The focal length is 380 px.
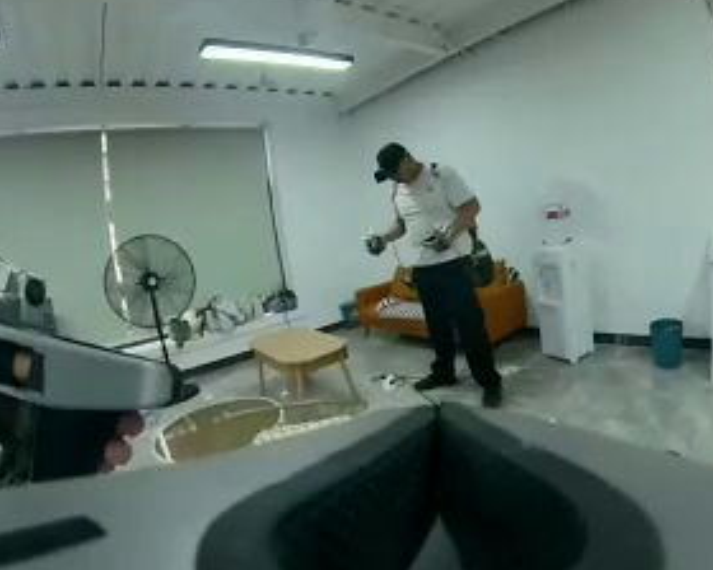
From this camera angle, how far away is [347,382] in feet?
9.754

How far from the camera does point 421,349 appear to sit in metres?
3.424

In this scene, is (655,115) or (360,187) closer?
(655,115)

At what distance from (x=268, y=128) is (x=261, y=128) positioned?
0.110 m

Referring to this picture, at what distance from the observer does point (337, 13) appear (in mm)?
2317

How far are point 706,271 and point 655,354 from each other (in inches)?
25.57

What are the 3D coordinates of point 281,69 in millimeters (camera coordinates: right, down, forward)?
(-811, -2083, 3468)

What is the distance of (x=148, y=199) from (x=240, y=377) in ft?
6.381

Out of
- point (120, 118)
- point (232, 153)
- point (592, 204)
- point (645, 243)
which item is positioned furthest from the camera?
point (232, 153)

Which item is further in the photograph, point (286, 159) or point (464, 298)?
point (286, 159)

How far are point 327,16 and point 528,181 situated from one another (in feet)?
6.503

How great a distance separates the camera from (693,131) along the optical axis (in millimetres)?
1692

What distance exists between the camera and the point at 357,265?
4852 mm

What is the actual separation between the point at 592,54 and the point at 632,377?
2263 mm

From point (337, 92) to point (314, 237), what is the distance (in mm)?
1805

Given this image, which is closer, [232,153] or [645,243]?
[645,243]

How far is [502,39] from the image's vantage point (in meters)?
2.624

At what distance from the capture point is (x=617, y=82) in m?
2.001

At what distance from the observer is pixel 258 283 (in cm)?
435.4

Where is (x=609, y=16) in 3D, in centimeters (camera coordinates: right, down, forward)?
(171.2, -185.9, 188.8)

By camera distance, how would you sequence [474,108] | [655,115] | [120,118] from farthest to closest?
[120,118] > [474,108] > [655,115]

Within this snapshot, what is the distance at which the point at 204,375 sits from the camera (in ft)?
12.554

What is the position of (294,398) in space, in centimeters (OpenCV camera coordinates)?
(-46.8, 83.6, 288.4)
